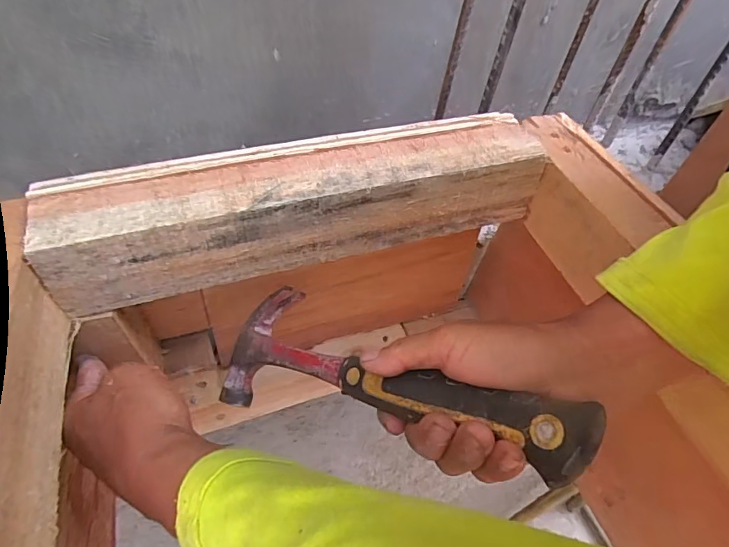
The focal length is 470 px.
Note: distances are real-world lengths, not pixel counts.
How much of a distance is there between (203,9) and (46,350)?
0.289 m

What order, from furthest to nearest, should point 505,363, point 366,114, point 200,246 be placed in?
point 366,114 → point 200,246 → point 505,363

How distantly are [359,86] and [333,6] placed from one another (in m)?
0.088

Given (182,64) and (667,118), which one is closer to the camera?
(182,64)

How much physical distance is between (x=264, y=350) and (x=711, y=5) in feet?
2.387

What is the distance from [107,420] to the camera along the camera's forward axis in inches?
9.93

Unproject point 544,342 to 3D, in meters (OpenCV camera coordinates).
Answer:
(0.092, 0.035, 0.242)

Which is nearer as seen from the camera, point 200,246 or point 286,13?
point 200,246

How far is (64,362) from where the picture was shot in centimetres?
28.8

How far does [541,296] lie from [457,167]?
7.52 inches

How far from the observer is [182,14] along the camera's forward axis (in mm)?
384

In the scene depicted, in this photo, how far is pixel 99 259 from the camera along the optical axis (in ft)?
0.949

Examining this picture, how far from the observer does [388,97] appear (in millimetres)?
523

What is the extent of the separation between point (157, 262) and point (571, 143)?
0.336 m

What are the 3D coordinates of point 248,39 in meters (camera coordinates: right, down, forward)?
(-0.103, -0.208, 0.420)

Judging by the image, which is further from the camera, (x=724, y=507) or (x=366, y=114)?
(x=366, y=114)

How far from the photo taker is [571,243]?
0.368 metres

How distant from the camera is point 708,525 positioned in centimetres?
35.2

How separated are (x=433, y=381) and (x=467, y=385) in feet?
0.072

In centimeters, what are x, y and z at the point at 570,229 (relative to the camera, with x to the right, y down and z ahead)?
(16.0, -3.4, 36.8)

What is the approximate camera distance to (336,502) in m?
0.170

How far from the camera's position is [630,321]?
239mm

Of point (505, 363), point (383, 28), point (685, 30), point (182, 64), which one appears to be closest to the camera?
point (505, 363)
